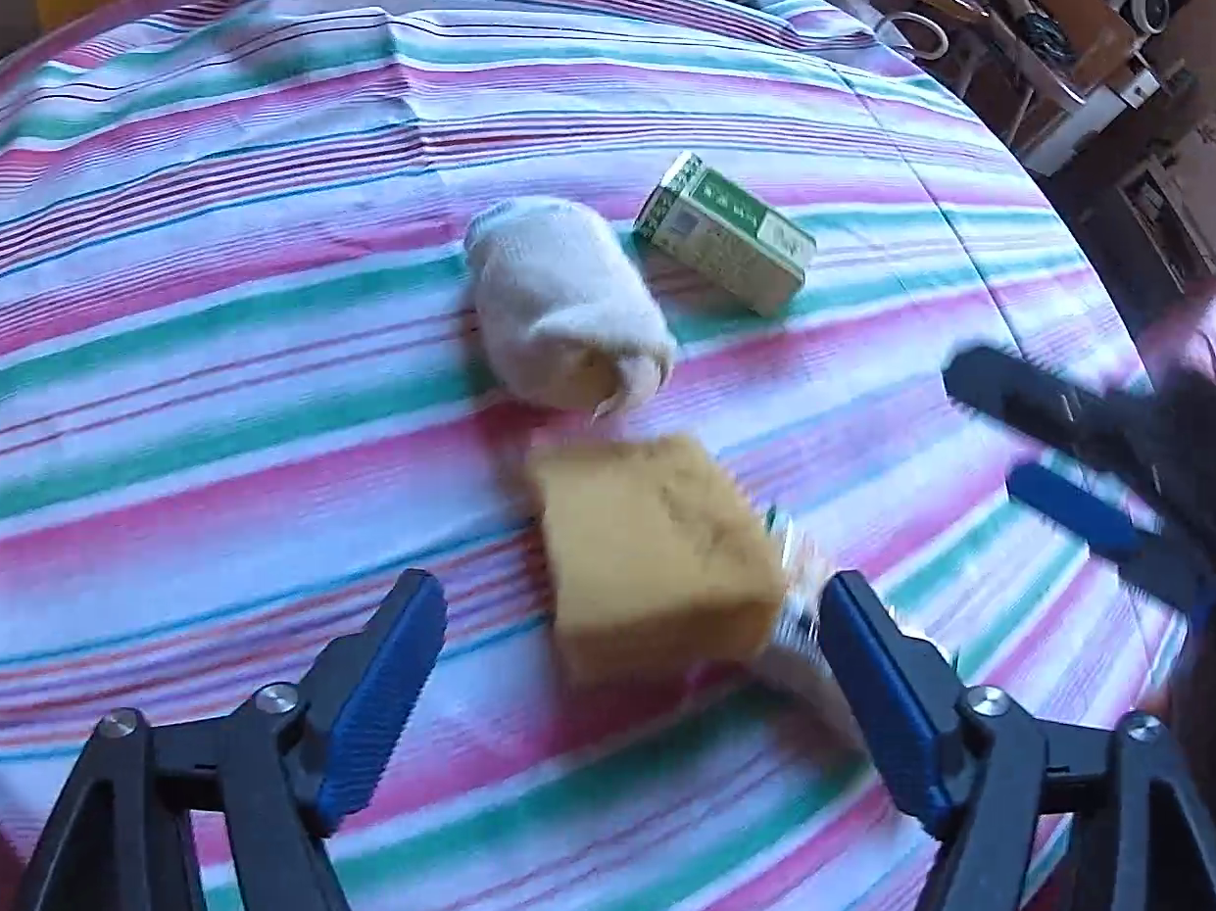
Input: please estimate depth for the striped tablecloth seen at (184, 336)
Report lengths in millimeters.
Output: 163 millimeters
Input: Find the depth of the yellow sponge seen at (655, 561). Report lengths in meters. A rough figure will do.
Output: 0.15 meters
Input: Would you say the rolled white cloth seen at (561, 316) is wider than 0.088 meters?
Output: No
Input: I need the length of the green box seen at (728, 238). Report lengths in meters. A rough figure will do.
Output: 0.07 meters
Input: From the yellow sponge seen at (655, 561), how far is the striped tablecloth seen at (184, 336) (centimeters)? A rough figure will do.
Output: 17 centimeters
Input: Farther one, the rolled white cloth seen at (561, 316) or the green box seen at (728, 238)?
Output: The green box
